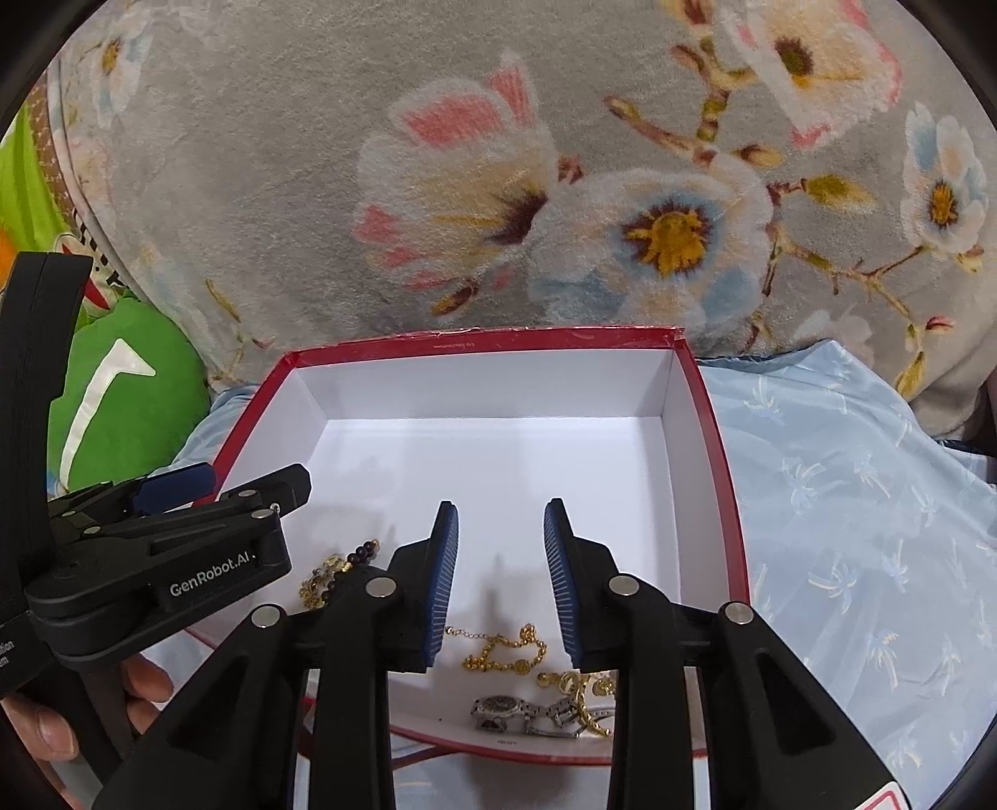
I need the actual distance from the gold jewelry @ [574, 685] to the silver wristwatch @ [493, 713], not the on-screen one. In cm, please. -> 5.0
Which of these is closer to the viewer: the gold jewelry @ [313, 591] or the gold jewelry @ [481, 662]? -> gold jewelry @ [481, 662]
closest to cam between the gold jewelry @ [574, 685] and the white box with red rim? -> gold jewelry
